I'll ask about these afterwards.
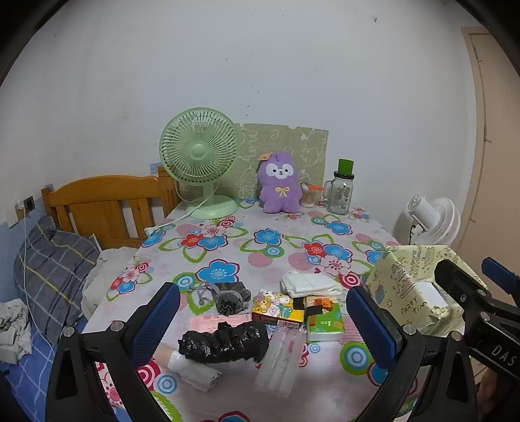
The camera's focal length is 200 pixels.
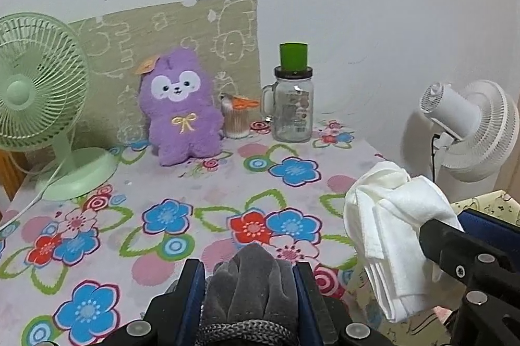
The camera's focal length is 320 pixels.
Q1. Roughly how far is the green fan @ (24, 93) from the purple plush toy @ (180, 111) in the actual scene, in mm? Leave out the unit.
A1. 269

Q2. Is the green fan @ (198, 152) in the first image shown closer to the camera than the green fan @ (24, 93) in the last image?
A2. no

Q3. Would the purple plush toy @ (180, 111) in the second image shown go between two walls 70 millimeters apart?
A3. no

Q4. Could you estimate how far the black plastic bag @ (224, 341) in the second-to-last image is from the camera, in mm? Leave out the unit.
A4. 211

